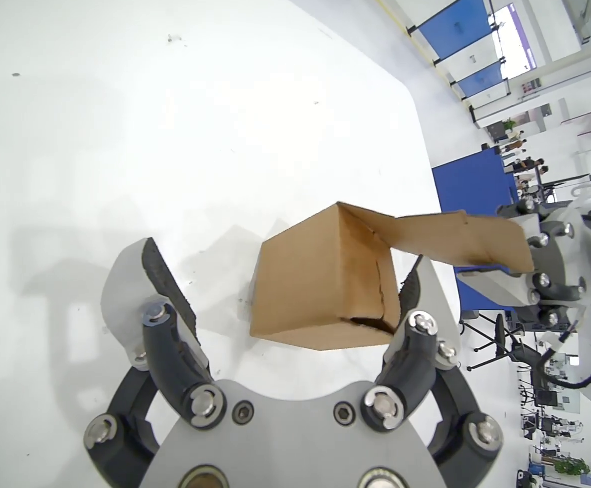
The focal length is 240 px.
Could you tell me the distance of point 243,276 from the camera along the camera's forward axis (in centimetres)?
19.4

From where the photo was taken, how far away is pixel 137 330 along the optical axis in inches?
2.97

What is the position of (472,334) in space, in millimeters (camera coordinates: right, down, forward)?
(2261, 1155, 2960)

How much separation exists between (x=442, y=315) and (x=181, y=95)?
221 mm

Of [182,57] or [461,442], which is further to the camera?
[182,57]

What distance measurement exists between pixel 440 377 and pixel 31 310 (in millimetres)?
181

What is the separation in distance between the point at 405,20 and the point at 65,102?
181.85 inches

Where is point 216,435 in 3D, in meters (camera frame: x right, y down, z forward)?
(-0.019, 0.046, 0.054)

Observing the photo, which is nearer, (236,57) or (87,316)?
(87,316)

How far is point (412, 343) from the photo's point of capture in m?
0.075

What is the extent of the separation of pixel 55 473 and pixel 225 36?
0.338 m

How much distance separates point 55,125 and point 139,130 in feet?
0.147

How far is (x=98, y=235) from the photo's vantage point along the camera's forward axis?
13.2 cm

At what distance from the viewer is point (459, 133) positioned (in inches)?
178.01

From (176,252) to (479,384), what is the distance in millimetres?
4105

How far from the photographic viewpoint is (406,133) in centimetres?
52.1

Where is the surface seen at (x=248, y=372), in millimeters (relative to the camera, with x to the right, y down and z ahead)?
(-36, 100, 183)

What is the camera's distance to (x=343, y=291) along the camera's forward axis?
13.0cm

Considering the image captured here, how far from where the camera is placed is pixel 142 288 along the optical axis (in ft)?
0.250

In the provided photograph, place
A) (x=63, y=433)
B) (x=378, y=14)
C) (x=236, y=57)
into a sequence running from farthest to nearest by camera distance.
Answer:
(x=378, y=14)
(x=236, y=57)
(x=63, y=433)

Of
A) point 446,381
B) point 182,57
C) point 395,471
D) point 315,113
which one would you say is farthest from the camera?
point 315,113

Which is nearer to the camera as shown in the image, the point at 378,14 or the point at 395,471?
the point at 395,471

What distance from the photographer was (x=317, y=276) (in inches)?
5.77
